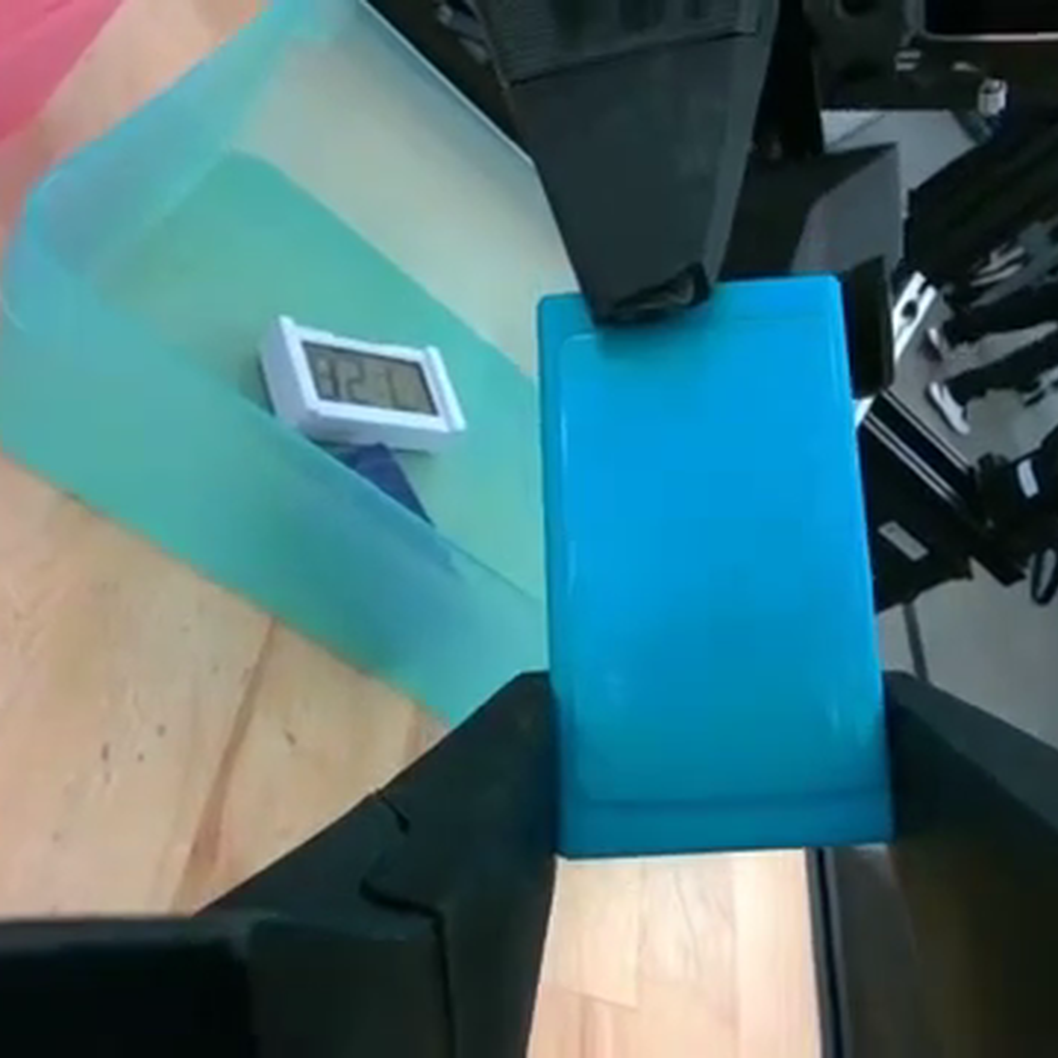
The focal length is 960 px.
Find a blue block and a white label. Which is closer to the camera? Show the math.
Blue block: at (715, 665), depth ≈ 9.8 cm
White label: at (903, 542), depth ≈ 67.3 cm
Compare the depths: 9.8 < 67.3
Closer: blue block
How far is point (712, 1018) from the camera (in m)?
0.300
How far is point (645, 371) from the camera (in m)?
0.102
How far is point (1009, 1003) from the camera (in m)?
0.076
